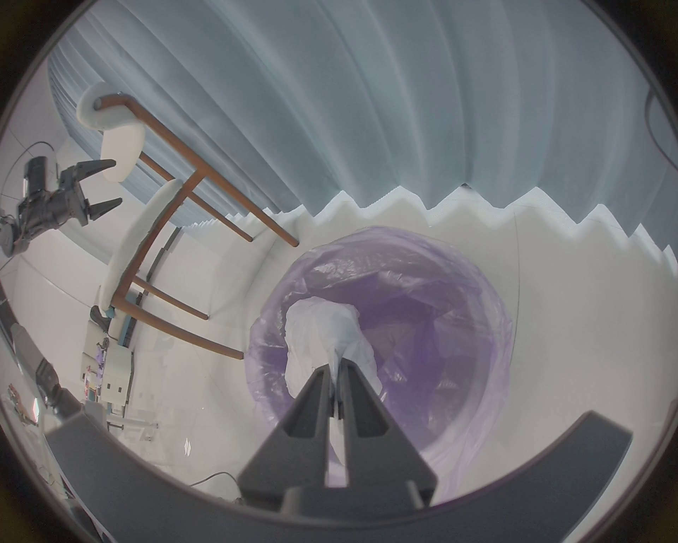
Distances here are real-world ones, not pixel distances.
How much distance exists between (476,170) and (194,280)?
4.788 ft

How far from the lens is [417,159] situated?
0.320 m

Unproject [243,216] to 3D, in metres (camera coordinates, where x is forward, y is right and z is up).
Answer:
(0.984, -0.560, 0.325)

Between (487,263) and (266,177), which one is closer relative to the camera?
(487,263)

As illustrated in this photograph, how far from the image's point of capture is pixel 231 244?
93.8 cm

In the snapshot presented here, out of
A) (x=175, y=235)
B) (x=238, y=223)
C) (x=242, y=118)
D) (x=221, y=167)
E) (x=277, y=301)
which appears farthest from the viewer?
(x=175, y=235)

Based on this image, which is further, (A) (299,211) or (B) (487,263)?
(A) (299,211)

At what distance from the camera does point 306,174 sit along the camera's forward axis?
51.8 cm

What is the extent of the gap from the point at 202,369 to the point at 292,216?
747 millimetres

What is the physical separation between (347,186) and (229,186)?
0.331 metres

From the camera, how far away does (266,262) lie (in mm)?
683

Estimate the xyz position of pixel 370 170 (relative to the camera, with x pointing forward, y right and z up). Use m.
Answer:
(0.449, 0.085, 0.271)

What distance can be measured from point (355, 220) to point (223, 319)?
0.640 m

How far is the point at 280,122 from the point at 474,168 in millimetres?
496

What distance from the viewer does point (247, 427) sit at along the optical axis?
15.15 inches

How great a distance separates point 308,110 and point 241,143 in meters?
0.280

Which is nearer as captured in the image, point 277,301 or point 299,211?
point 277,301

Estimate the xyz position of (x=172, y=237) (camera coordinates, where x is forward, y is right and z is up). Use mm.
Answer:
(2280, -2671, 555)

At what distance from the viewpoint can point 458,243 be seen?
0.370m

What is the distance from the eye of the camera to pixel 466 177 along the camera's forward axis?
366 mm

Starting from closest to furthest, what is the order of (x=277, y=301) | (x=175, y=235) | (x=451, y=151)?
(x=277, y=301) < (x=451, y=151) < (x=175, y=235)

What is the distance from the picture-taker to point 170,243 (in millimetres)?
2268

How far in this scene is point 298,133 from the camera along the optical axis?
0.427 metres
